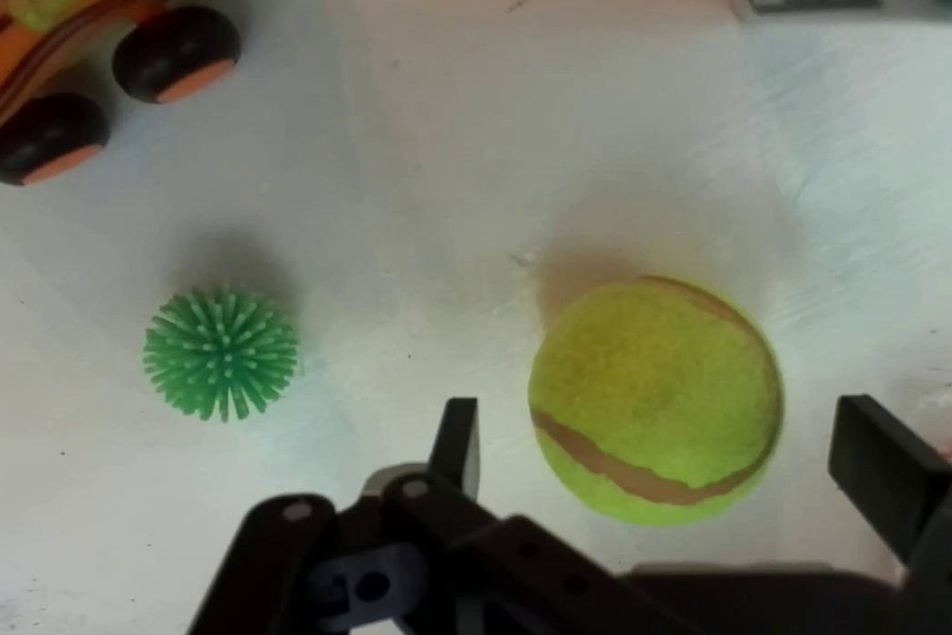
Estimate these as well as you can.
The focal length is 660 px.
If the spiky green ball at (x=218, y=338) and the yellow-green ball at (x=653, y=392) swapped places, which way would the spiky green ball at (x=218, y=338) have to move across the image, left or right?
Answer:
right
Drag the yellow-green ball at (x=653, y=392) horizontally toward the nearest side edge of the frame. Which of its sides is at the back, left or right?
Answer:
left
